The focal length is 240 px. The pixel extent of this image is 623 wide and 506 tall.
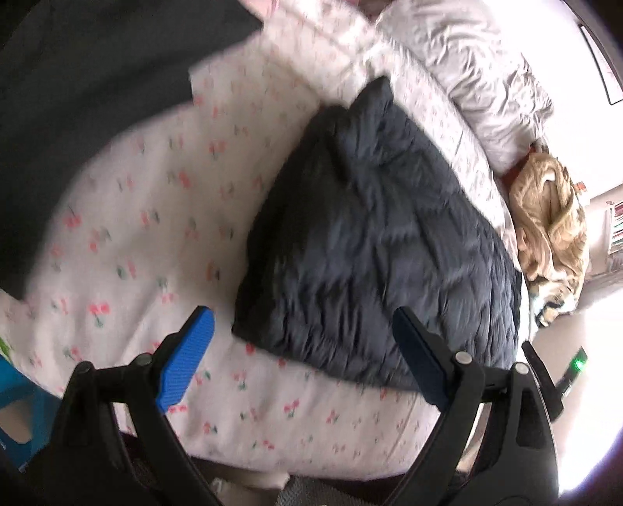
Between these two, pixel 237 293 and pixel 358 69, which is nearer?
pixel 237 293

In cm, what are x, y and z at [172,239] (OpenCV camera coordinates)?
(-9.2, -0.7, 14.8)

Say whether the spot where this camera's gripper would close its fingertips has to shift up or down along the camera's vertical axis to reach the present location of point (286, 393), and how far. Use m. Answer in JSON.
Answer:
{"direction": "down", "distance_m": 0.072}

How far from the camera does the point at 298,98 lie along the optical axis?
0.24 metres

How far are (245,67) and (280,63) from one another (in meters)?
0.06

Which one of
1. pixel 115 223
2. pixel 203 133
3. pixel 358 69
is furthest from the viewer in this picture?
pixel 358 69

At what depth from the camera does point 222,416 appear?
127 mm

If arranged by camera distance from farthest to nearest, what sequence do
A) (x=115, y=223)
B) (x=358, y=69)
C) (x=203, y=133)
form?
(x=358, y=69) > (x=203, y=133) > (x=115, y=223)

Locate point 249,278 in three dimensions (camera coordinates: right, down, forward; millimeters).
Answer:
(-38, 20, 162)

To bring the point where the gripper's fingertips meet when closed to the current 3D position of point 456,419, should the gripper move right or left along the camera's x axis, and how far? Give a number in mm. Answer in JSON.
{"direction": "right", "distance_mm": 39}

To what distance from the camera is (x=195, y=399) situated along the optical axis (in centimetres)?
12.4

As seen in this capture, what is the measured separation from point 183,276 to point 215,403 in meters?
0.09

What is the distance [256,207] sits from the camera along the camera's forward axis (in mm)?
185

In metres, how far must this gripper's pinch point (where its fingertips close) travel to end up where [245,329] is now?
0.04

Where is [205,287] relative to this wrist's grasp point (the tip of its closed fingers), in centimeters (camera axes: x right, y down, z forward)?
(-6.7, -0.9, 2.0)

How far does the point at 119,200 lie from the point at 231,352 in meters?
0.14

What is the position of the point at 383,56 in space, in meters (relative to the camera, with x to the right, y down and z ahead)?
(0.154, -0.377, 0.334)

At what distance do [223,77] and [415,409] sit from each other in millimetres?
438

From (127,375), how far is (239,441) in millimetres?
121

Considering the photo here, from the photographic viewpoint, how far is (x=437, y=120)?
15.14 inches

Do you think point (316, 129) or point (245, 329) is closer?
point (245, 329)

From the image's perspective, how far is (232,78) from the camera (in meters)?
0.20

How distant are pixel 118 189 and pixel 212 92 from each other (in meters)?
0.13

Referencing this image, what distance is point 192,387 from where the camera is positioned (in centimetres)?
12.7

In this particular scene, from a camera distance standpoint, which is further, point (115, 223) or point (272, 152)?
point (272, 152)

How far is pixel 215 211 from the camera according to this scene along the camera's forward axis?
0.553 ft

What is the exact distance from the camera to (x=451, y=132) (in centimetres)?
40.5
